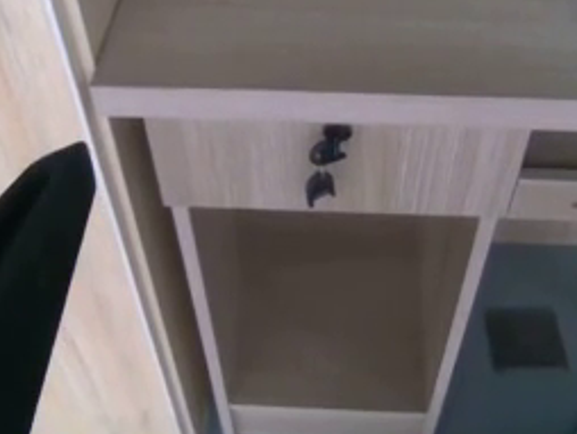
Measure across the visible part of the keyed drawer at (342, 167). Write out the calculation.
Actual size ≈ 28.6 cm
Opposite edges: (156, 161), (517, 173)
Size in the image = √((517 − 156)² + (173 − 161)²) = 361 px
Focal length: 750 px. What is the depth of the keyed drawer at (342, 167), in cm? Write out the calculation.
Depth = focal length × actual size / size in the image = 750 × 28.6 / 361 = 59.4 cm
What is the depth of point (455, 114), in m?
0.522
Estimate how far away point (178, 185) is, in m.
0.609
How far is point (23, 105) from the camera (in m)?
0.531
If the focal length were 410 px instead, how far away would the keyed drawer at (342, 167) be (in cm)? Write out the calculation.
Depth = focal length × actual size / size in the image = 410 × 28.6 / 361 = 32.5 cm
